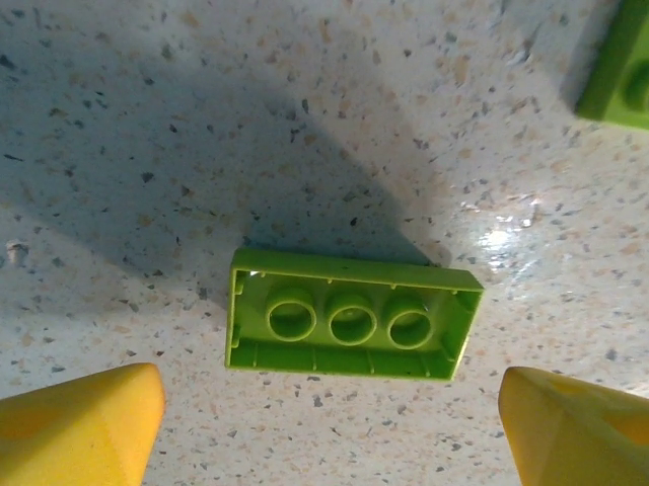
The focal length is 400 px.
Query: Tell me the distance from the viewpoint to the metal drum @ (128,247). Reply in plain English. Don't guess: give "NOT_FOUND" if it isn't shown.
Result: NOT_FOUND
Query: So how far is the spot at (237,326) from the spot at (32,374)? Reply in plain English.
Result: Around 3in, point to point.
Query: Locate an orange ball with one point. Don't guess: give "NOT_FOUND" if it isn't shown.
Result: NOT_FOUND
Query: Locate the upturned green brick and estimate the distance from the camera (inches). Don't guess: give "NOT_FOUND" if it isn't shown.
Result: (350,326), 4in
